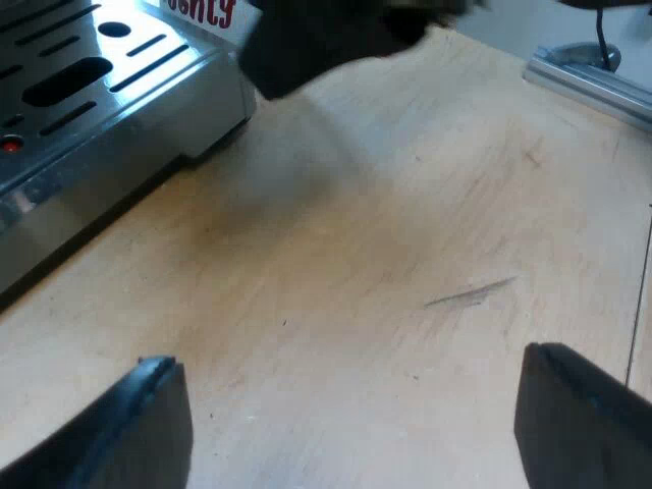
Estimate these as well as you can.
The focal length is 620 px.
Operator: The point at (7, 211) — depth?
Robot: 26.1 centimeters
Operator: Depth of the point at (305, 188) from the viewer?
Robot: 39.3 centimeters
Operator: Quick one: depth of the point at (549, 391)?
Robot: 10.4 centimeters
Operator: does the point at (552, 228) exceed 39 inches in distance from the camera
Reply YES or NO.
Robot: NO
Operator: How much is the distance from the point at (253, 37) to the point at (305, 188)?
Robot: 17.9 centimeters
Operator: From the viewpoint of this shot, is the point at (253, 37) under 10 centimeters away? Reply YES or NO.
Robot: NO
